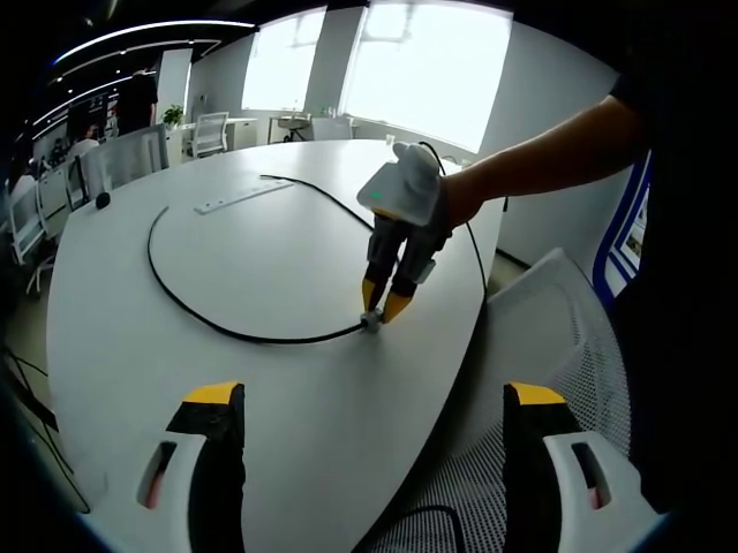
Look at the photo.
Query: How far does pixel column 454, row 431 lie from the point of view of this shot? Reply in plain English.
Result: Around 8.6 in.
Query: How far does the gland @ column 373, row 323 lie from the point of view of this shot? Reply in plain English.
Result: Around 11.5 in.
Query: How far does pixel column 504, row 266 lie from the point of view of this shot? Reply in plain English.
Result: Around 87.0 in.
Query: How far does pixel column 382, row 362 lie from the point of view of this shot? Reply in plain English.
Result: Around 10.5 in.
